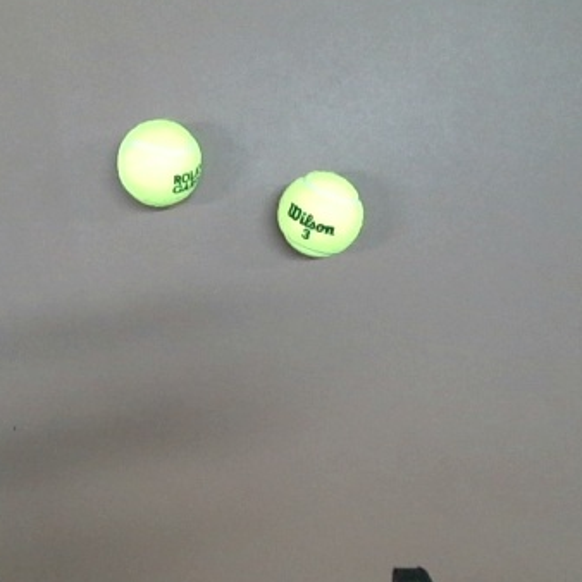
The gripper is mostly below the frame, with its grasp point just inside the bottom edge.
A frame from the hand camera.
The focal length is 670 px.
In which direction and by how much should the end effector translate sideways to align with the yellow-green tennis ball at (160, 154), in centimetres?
left by 4.6 centimetres
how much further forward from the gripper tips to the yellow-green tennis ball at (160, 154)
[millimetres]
364 millimetres
